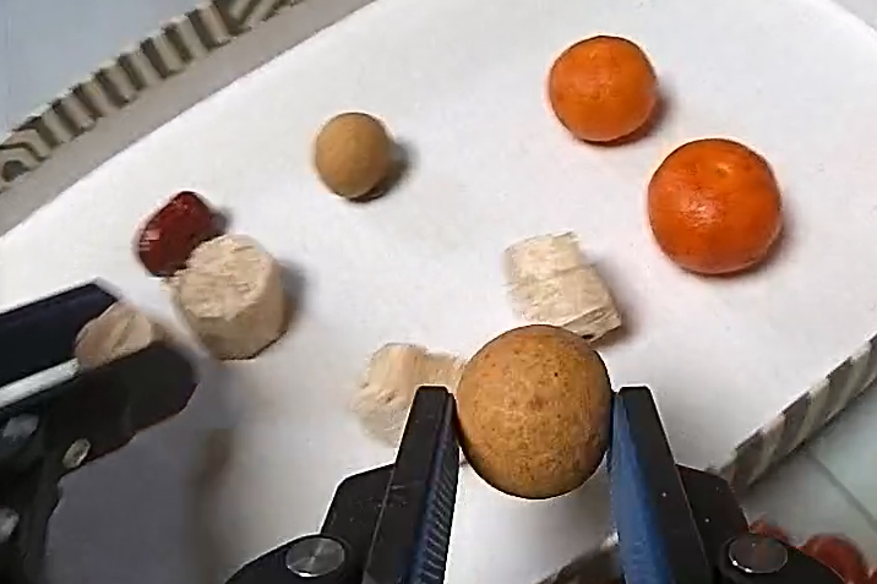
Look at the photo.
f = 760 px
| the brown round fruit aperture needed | 2.4 centimeters. |
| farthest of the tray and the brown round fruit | The tray. |
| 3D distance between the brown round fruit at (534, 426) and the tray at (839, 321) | 9.4 centimeters. |
